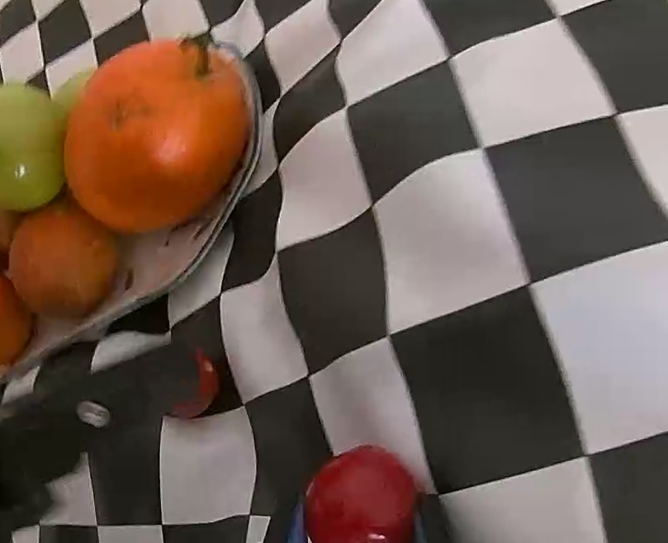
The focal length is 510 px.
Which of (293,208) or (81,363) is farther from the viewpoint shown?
(81,363)

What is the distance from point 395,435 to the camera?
12.4 cm

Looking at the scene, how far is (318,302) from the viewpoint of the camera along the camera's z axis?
154 millimetres

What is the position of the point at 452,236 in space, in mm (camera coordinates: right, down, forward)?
(30, -9, 128)

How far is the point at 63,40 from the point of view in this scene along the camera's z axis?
0.923 ft

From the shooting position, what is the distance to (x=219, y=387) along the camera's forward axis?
7.13 inches

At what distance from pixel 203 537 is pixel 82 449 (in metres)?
0.078

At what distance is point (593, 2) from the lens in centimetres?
13.0

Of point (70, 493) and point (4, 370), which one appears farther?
point (4, 370)

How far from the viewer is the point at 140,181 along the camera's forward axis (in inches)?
7.00

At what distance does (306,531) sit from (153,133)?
14.0cm

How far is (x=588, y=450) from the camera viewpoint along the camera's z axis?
9.8 cm

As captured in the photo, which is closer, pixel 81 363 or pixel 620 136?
pixel 620 136

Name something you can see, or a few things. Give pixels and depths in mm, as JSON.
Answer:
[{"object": "plate", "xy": [187, 255], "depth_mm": 207}, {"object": "black-and-white checkered cloth", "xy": [647, 230], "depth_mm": 104}]

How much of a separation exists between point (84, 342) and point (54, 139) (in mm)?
94

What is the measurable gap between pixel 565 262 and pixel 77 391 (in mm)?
117

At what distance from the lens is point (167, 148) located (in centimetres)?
17.4

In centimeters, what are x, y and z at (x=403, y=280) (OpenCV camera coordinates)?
(1.8, 0.2, 13.4)
